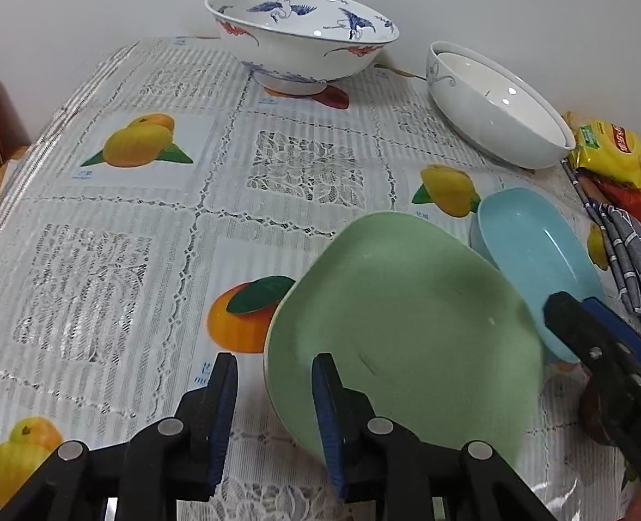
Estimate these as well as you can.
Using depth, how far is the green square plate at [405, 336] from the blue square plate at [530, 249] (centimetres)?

About 16.6 cm.

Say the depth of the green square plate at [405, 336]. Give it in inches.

Looks like 6.8 in.

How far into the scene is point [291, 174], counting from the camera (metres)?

The camera is 0.230 m from point [291, 174].

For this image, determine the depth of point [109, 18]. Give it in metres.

0.290 m from the camera.

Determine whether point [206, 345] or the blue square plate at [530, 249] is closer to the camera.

Point [206, 345], I think.

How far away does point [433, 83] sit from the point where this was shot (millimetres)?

300 mm.

